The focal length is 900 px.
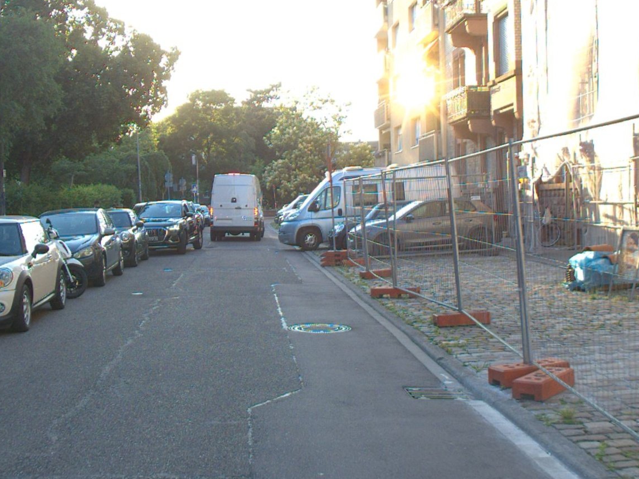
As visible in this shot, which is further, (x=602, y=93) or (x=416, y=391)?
(x=602, y=93)

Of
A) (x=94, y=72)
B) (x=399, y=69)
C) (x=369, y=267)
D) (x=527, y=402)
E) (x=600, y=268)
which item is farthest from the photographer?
(x=399, y=69)

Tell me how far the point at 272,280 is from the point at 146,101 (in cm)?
2284

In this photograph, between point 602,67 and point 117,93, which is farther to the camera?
point 117,93

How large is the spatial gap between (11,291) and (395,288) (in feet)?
20.7

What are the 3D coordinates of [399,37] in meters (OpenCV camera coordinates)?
(4.37, -10.50, 48.91)

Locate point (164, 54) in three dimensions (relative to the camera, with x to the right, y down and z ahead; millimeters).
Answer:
(-6551, -7450, 37472)

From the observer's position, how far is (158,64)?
124ft

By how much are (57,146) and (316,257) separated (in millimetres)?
16471

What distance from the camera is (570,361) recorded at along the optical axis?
308 inches

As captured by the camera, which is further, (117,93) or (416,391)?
(117,93)

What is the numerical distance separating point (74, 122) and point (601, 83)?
2581 cm

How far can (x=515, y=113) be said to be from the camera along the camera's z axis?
27401 mm

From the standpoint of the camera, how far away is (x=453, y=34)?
34123mm

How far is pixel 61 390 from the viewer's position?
25.1 ft

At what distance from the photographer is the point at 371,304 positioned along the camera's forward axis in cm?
1413

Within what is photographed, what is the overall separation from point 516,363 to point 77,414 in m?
4.15

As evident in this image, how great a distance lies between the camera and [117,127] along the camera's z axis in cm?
3933

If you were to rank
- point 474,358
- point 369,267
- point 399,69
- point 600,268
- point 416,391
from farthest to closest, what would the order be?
point 399,69 > point 369,267 > point 600,268 > point 474,358 > point 416,391

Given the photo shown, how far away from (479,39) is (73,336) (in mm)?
25788

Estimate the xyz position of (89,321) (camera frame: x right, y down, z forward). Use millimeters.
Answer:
(-3175, 1078, 12321)

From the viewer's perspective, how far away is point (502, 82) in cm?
2866

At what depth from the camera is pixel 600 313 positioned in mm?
11545
